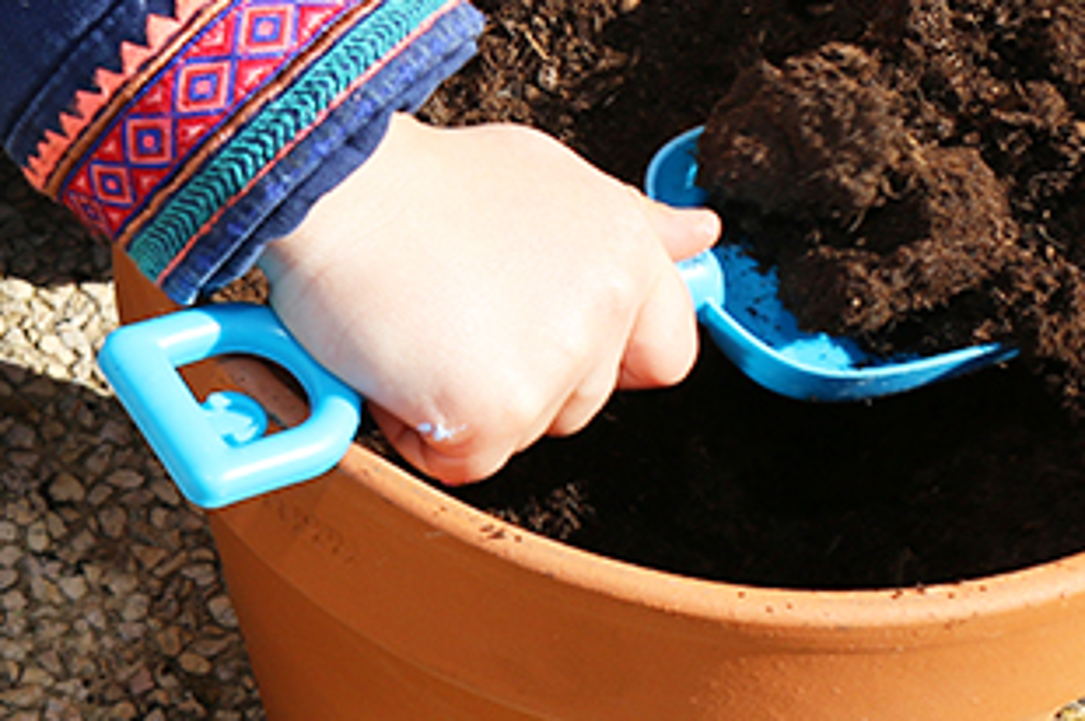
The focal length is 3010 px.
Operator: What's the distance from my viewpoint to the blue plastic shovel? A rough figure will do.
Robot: 55 centimetres
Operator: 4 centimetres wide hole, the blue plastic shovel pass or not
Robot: No
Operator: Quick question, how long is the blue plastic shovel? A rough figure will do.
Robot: 16 centimetres
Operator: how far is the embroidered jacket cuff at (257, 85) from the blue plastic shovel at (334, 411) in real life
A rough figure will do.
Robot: 6 centimetres
